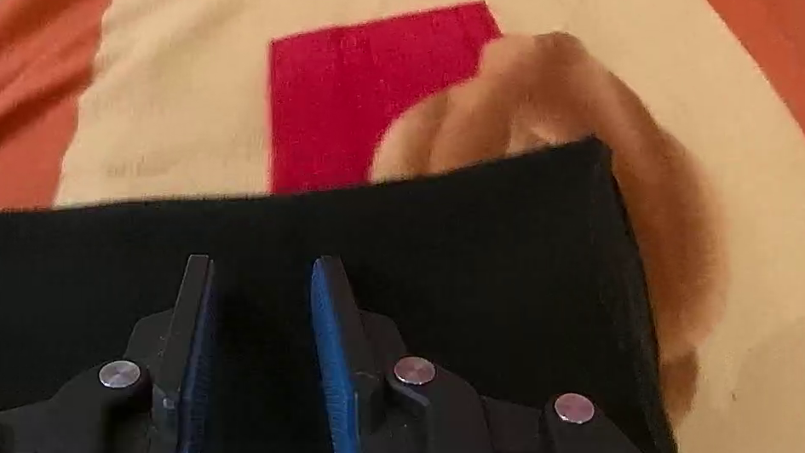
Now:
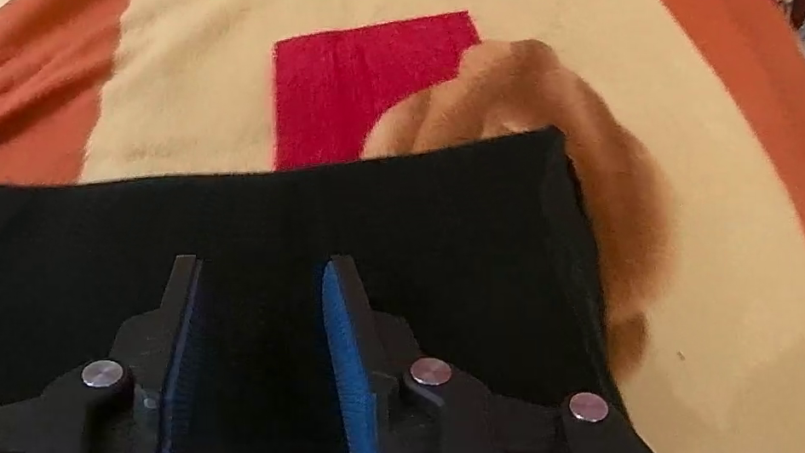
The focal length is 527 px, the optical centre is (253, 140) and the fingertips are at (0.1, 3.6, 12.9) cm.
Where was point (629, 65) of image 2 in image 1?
[664, 57]
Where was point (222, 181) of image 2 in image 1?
[214, 204]
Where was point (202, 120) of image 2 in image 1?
[191, 129]
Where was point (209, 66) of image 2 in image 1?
[198, 68]
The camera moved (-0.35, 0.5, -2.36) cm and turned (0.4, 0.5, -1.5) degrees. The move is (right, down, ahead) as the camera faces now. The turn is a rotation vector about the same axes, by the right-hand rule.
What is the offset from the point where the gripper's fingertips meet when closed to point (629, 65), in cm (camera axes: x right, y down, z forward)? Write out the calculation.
Same point in image 1: (664, 57)
Lens distortion: too large to triangulate
Depth ~ 16.5 cm
Right of the camera ~ 14.6 cm
Down from the camera ~ -2.9 cm
From the fingertips = (right, down, depth) - fingertips = (14.6, -2.9, 16.5) - (0.1, 3.6, 12.9) = (14.5, -6.5, 3.6) cm
Would closing now pinch that exact spot? no
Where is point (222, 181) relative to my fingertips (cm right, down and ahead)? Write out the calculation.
Same point in image 1: (214, 204)
Lens distortion: small
Without the rotation = (214, 204) rotated by (-0.4, -0.5, 1.5) degrees = (208, 207)
Shift in y = 207 - 181 = 26 px
Pixels from centre = 207 - 140 = 67 px
Depth = (focal length * move down - pixels from centre * move ahead) / shift = (527 * 0.5 - 67 * (-2.36)) / 26 = (263.5 - (-158.12)) / 26 = 421.62 / 26 = 16.2 cm
Right of the camera = (x - centre x) * depth / focal length = (222 - 253) * 16.2 / 527 = -1.0 cm
Down from the camera = (y - centre y) * depth / focal length = (181 - 140) * 16.2 / 527 = 1.3 cm
From the fingertips = (right, down, depth) - fingertips = (-1.0, 1.3, 16.2) - (0.1, 3.6, 12.9) = (-1.1, -2.3, 3.3) cm
Would closing now pinch that exact spot? no
